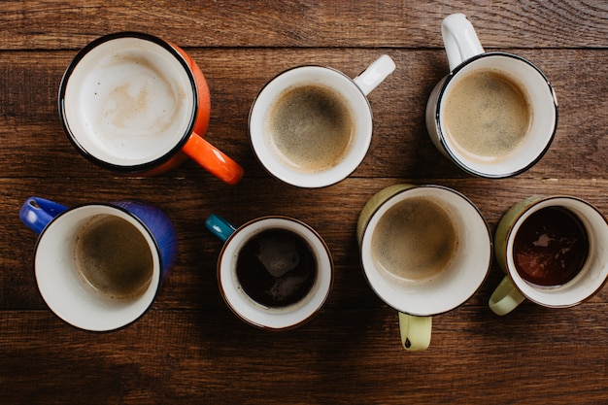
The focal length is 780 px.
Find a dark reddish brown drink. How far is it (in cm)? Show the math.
Location: (551, 247)
Edges: (530, 282), (570, 212)
Span in pixels = sqrt((570 - 530)^2 + (282 - 212)^2) = 81 px
True span ≈ 5.5 cm
Depth = focal length * true span / span in pixels = 780 * 5.5 / 81 = 53.0 cm
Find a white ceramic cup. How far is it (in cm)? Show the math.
Location: (518, 74)
Edges: (446, 17), (527, 167)
Span in pixels = sqrt((527 - 446)^2 + (167 - 17)^2) = 170 px
True span ≈ 11.2 cm
Depth = focal length * true span / span in pixels = 780 * 11.2 / 170 = 51.4 cm
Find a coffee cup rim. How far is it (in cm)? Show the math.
Location: (75, 137)
Edges: (111, 33), (142, 172)
Span in pixels = sqrt((142 - 111)^2 + (172 - 33)^2) = 142 px
True span ≈ 8.9 cm
Depth = focal length * true span / span in pixels = 780 * 8.9 / 142 = 48.9 cm
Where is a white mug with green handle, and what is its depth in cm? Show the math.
Location: (422, 253)
Edges: (421, 186), (426, 348)
Span in pixels = sqrt((426 - 421)^2 + (348 - 186)^2) = 162 px
True span ≈ 10.9 cm
Depth = focal length * true span / span in pixels = 780 * 10.9 / 162 = 52.5 cm
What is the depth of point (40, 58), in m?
0.535
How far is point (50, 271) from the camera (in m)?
0.499
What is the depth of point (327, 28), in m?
0.535
